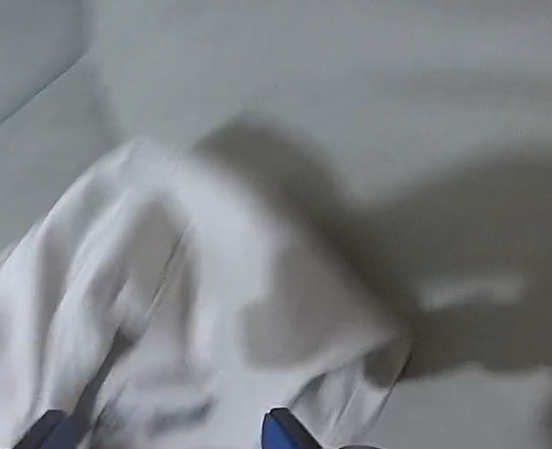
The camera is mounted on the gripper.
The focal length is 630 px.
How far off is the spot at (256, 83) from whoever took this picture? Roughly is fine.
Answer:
Looks like 27 cm.
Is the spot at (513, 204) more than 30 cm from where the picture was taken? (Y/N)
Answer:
N
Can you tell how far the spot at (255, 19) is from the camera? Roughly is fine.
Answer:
Looks like 29 cm.
